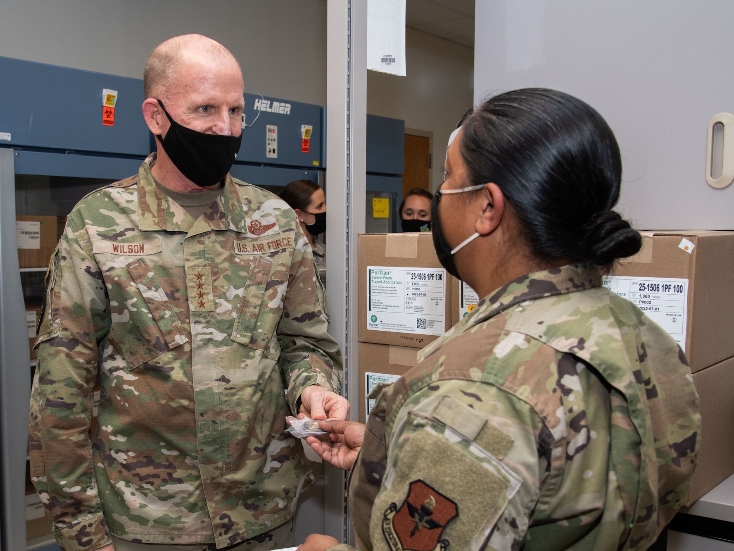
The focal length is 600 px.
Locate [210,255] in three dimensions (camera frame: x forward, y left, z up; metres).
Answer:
(1.37, 0.36, 0.05)

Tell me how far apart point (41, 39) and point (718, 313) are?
13.2ft

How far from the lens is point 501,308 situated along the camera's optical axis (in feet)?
2.48

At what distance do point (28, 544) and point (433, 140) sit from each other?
5.70m

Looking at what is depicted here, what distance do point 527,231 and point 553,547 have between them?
0.38 metres

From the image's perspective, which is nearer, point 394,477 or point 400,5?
point 394,477

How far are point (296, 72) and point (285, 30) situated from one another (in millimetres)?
354

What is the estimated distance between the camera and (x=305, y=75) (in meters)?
5.39

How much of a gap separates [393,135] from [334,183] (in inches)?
109

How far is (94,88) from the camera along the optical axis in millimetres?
2551

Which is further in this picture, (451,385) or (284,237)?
(284,237)

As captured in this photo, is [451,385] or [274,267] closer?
[451,385]

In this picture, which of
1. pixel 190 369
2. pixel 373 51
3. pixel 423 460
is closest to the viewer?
pixel 423 460

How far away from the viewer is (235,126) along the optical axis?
142 cm

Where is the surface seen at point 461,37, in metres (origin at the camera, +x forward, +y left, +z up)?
(6.94, -1.09, 2.75)

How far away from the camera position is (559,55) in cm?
164

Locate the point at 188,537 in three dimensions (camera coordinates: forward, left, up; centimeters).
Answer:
(131, 39, -58)

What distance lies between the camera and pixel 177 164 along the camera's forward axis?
4.49 ft

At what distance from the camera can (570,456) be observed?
67cm

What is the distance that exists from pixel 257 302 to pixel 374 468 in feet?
2.30

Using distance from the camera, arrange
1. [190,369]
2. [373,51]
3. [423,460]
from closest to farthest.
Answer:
1. [423,460]
2. [190,369]
3. [373,51]

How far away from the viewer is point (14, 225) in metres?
2.30

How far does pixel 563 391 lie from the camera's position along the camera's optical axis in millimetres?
673
